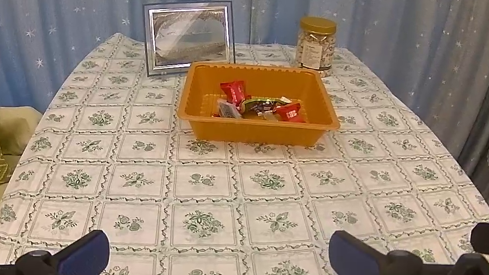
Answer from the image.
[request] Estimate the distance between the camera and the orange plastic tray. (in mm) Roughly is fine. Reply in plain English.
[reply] Looks like 690 millimeters.
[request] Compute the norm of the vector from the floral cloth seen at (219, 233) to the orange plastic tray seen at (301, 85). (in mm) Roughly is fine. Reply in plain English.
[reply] Best guess: 400 millimeters.
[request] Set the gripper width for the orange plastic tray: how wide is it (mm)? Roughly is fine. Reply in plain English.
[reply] It measures about 270 millimeters.
